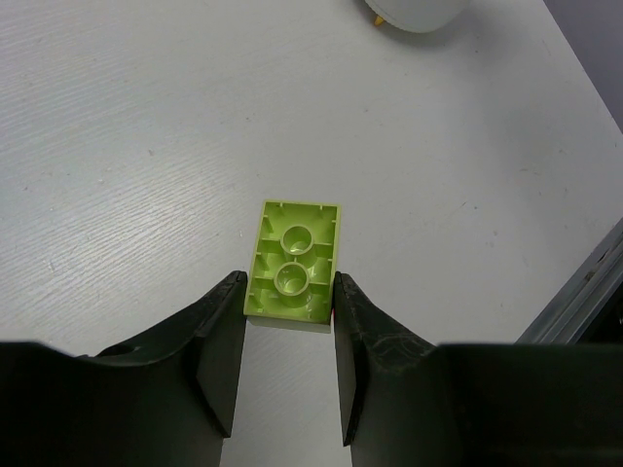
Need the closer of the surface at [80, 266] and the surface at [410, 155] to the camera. The surface at [80, 266] is in front.
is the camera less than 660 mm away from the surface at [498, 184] Yes
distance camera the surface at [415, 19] It's roughly 401 mm from the lens.
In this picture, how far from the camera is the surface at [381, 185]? Depth: 387 mm.
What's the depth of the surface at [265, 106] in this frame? I'd say 356 mm.
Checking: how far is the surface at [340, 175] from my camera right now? I'd say 372 mm.
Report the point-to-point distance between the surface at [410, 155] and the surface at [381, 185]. Straight line: 55 mm.
